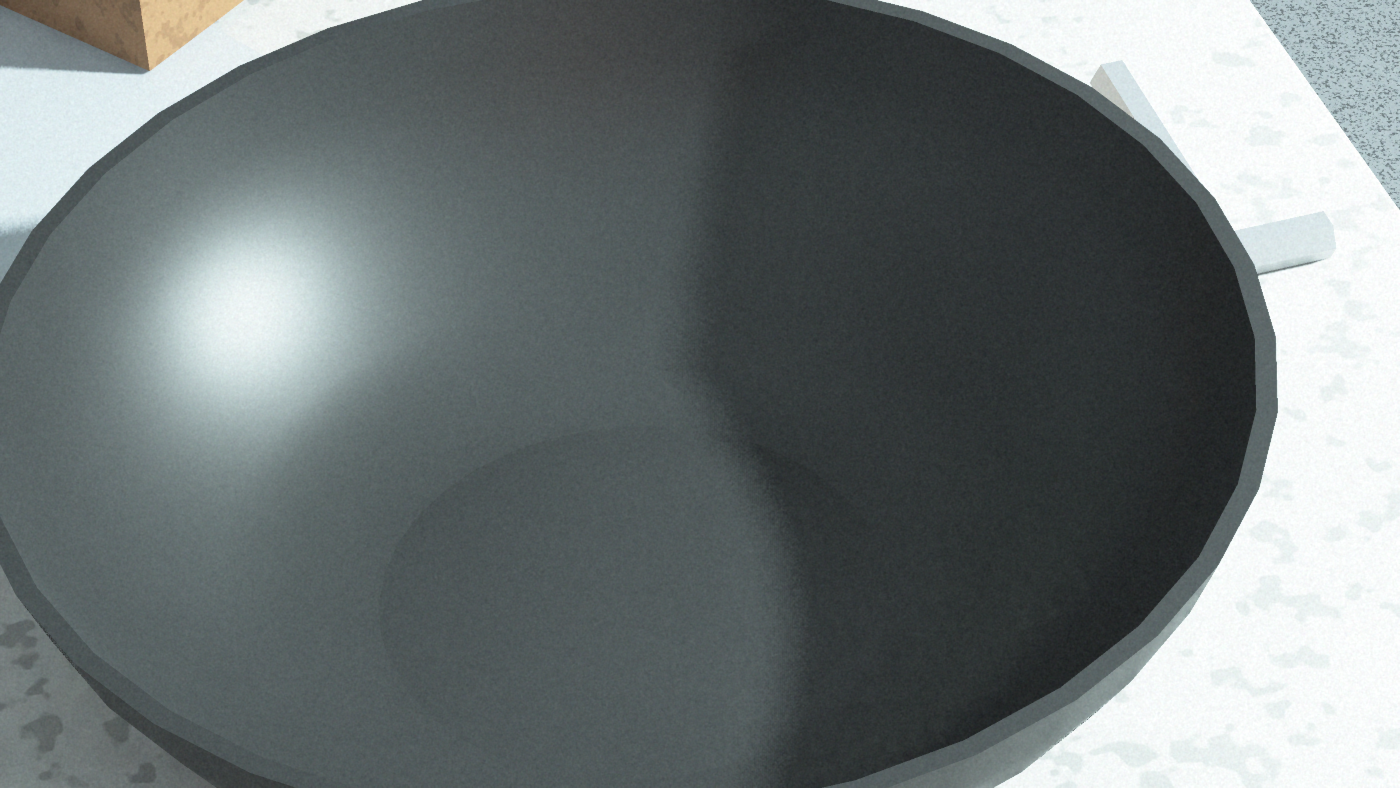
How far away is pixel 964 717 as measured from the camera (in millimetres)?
605

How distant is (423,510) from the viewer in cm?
65.0

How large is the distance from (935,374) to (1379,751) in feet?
0.31

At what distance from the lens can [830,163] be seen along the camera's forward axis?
0.67 m

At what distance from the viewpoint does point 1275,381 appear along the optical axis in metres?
0.59

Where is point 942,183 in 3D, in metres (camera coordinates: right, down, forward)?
(0.038, -0.033, 0.664)

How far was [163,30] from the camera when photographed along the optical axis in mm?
740

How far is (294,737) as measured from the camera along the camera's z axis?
0.60 meters

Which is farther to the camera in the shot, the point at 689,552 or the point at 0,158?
the point at 0,158

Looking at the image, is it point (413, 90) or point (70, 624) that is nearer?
point (70, 624)

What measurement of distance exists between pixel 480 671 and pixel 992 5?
187 millimetres

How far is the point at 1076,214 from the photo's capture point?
648 mm

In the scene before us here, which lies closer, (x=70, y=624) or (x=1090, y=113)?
(x=70, y=624)

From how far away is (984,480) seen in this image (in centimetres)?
64.4

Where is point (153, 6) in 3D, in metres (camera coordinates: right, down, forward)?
(-0.094, -0.067, 0.735)

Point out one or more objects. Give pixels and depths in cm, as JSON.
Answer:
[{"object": "bowl", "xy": [628, 403], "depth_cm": 66.7}]

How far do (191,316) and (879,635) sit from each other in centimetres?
11.6

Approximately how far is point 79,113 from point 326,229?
0.09 metres
